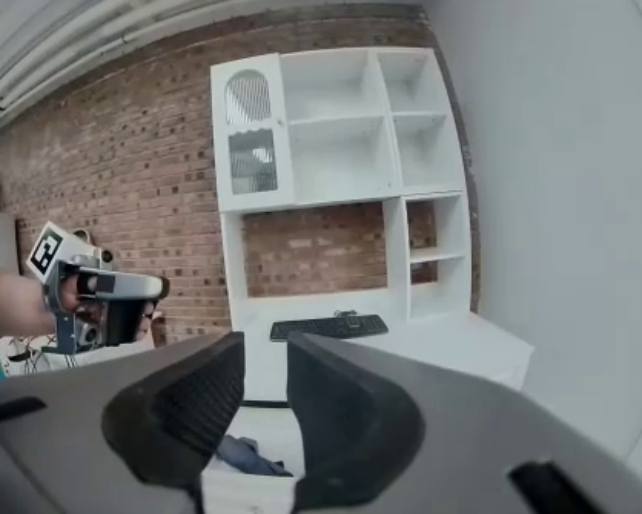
<question>am i right that the point at (71, 315) is further from camera than the point at (441, 306)
Return a boolean.</question>
<answer>false</answer>
<question>Work out which of the point at (125, 329) and the point at (330, 109) is closer to the camera.</question>
<answer>the point at (125, 329)</answer>
<question>distance from camera to the point at (415, 62)?</question>
<answer>about 855 mm</answer>
<question>what depth is the point at (347, 95) at</question>
<answer>about 1013 mm</answer>
<question>From the viewpoint of this shot, is the point at (301, 174) under 1400 mm away? Return a boolean.</question>
<answer>true</answer>
